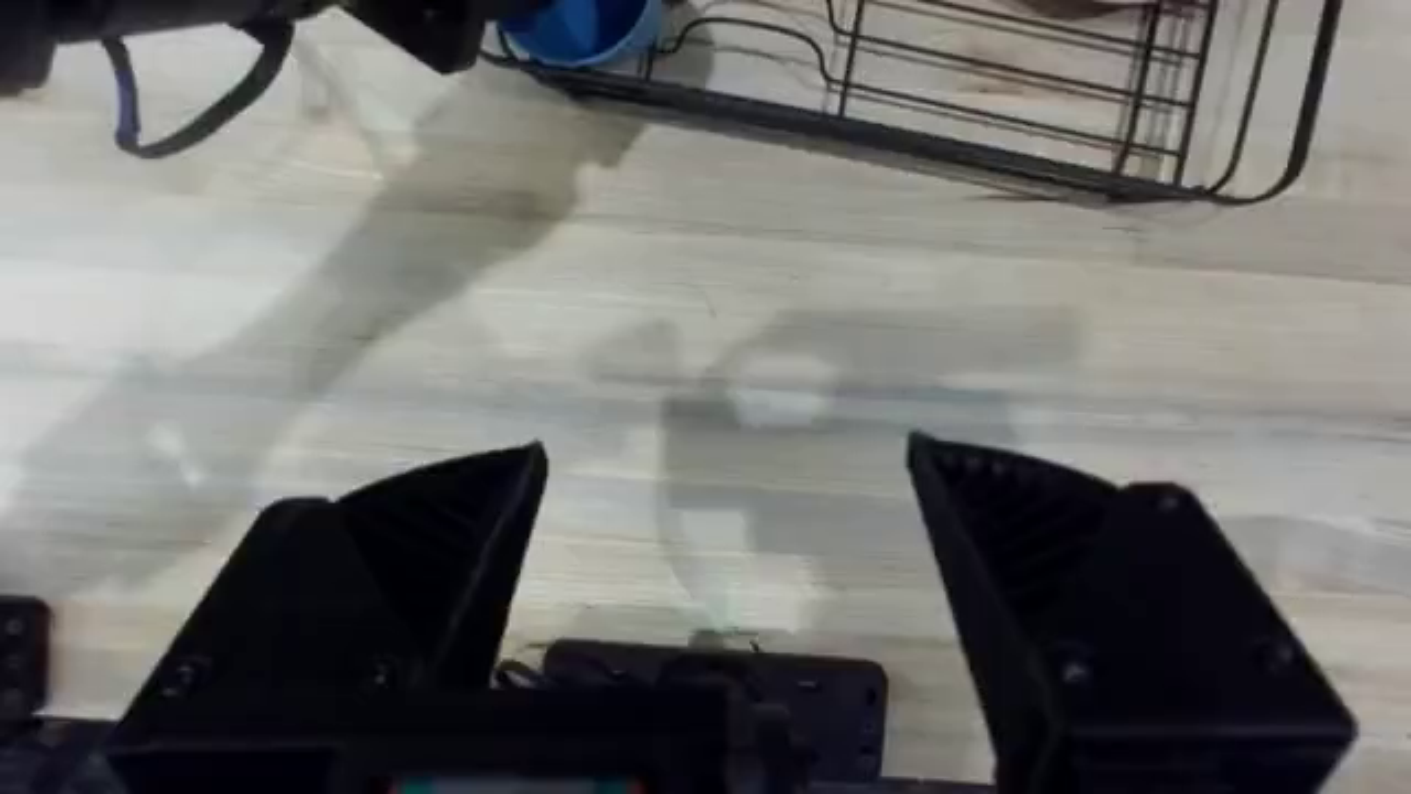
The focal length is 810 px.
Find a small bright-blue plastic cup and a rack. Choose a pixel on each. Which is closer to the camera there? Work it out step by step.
Small bright-blue plastic cup: at (580, 31), depth ≈ 39.6 cm
Rack: at (1105, 106), depth ≈ 45.9 cm
Compare the depths: 39.6 < 45.9
Closer to the camera: small bright-blue plastic cup
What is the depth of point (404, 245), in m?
0.47
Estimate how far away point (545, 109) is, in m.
0.46
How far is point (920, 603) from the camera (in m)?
0.48
